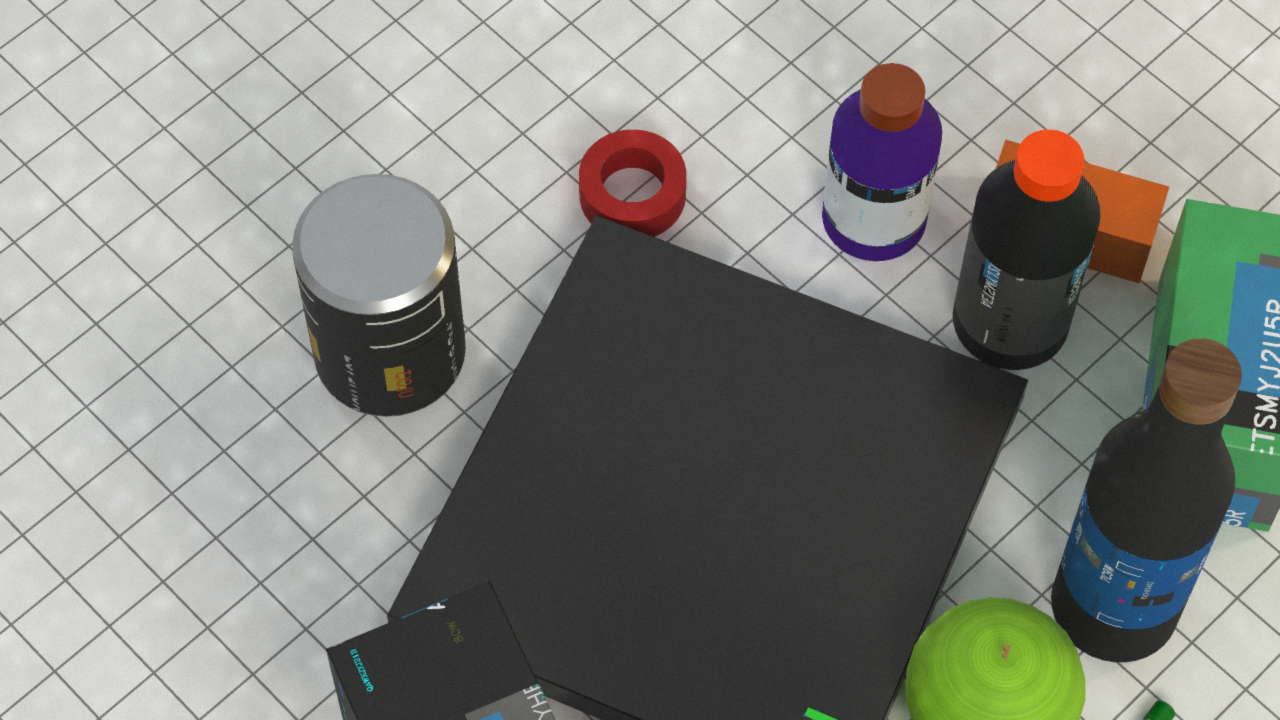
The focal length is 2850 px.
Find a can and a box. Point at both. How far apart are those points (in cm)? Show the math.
Can: at (381, 294), depth: about 128.1 cm
Box: at (717, 492), depth: about 133.4 cm
Difference in the image plane: about 17.8 cm
Depth difference = 133.4 - 128.1 = 5.3 cm
Distance = sqrt(difference in the image plane^2 + depth difference^2) = sqrt(17.8^2 + 5.3^2) = 18.6 cm
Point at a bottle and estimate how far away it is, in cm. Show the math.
Location: (1150, 511)
Edge pixels: (1088, 476), (1221, 522)
Size in the image = sqrt((1221 - 1088)^2 + (522 - 476)^2) = 141 px
Actual size: about 5.9 cm
Depth = focal length * actual size / size in the image = 2850 * 5.9 / 141 = 119.3 cm
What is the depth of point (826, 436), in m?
1.348
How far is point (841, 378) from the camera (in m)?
1.363
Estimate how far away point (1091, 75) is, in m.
1.471
